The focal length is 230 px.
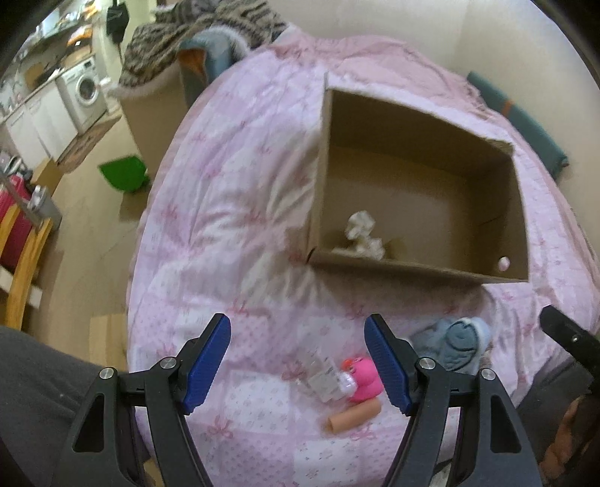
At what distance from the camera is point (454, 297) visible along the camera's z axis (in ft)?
0.82

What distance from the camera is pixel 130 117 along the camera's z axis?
1.857 feet

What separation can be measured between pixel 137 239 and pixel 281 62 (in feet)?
2.42

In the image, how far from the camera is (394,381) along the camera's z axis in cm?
7.3

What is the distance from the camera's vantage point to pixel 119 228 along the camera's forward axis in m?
0.83

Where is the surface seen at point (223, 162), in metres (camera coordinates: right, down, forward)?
(-0.112, -0.140, 0.319)

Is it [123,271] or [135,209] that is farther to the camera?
[135,209]

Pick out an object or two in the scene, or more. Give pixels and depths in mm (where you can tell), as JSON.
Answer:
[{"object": "bright pink rubber duck", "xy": [364, 380], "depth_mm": 176}, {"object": "white washing machine", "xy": [86, 92]}, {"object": "short peach tube", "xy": [353, 417], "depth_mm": 165}, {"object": "clear plastic wrapper", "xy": [324, 380]}]

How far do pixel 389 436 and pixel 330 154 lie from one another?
346 millimetres

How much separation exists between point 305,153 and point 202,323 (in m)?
0.29

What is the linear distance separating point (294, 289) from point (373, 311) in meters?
0.09

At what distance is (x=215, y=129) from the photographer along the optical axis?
319mm

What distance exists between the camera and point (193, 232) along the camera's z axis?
0.928 feet

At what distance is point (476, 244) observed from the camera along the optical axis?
0.925ft

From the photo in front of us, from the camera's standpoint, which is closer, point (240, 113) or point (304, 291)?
point (304, 291)

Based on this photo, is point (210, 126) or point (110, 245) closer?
point (210, 126)

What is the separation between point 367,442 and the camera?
0.15 meters

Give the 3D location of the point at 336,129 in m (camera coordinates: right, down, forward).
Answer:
(0.050, -0.164, 0.268)
